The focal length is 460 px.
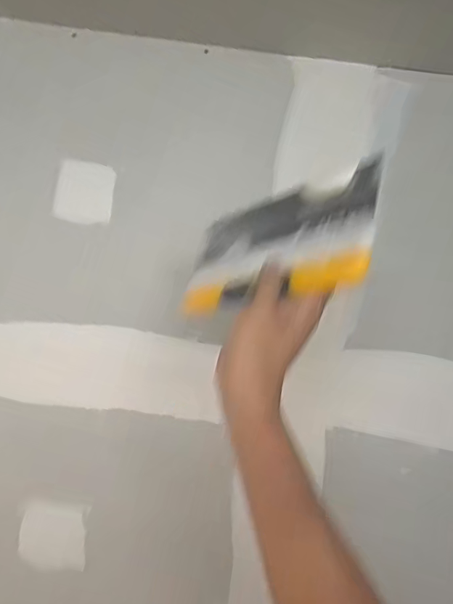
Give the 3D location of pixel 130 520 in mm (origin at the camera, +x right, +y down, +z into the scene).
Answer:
(-200, 454, 965)

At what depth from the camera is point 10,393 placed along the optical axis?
90.0 cm

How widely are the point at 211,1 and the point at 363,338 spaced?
78.8 centimetres

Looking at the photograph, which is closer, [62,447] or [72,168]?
[72,168]

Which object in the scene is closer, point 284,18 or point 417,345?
point 417,345

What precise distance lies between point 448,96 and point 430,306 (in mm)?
409

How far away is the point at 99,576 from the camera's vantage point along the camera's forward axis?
93.4 centimetres

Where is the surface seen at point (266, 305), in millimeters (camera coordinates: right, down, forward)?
(33, 3, 392)

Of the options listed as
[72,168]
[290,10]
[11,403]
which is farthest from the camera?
[290,10]

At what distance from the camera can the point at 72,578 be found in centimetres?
91.8

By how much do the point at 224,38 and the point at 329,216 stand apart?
81.7 cm

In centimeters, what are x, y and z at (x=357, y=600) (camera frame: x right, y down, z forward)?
(9.7, 22.1, 34.4)

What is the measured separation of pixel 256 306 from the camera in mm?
393

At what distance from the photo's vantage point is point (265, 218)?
0.50 meters

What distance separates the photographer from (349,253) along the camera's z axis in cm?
37.8

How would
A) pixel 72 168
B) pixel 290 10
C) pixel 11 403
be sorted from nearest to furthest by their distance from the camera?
pixel 72 168 → pixel 11 403 → pixel 290 10

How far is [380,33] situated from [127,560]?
3.956 feet

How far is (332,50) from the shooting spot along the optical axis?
101.8cm

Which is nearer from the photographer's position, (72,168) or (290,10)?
(72,168)

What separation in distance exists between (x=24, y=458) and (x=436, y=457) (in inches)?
30.29

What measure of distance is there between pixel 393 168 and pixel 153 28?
0.60 metres

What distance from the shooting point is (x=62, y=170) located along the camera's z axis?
2.644 ft

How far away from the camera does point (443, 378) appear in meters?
0.82
